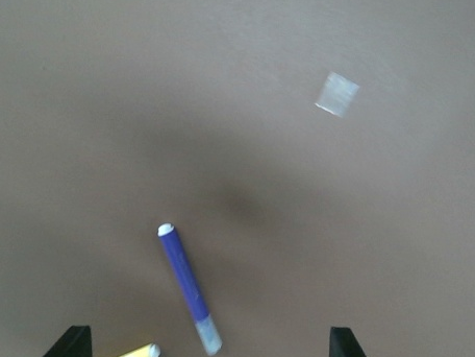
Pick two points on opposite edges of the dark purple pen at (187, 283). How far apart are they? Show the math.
Actual span ~ 13.9 cm
Edges: (163, 223), (216, 353)
Span in the image = sqrt((216 - 163)**2 + (353 - 223)**2) = 140 px
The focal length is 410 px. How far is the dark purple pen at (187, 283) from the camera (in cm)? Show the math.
Distance from the camera = focal length * actual span / span in the image = 410 * 13.9 / 140 = 40.7 cm
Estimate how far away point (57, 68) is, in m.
0.346
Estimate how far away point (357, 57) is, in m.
0.323
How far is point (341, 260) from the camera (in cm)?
36.3
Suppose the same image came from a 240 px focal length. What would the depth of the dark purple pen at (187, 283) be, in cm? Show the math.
Distance from the camera = focal length * actual span / span in the image = 240 * 13.9 / 140 = 23.8 cm
